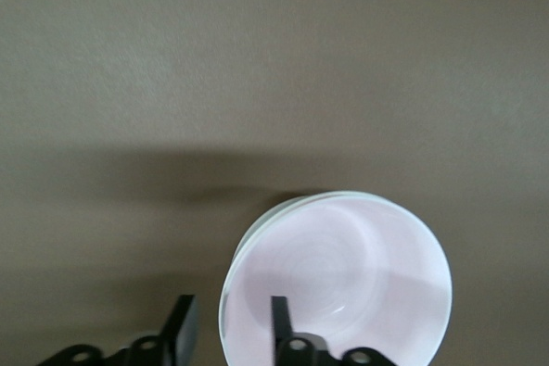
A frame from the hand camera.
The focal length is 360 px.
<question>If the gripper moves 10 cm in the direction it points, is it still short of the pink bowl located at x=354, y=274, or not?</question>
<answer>nope</answer>
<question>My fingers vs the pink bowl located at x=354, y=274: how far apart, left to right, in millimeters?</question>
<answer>right 72 mm</answer>
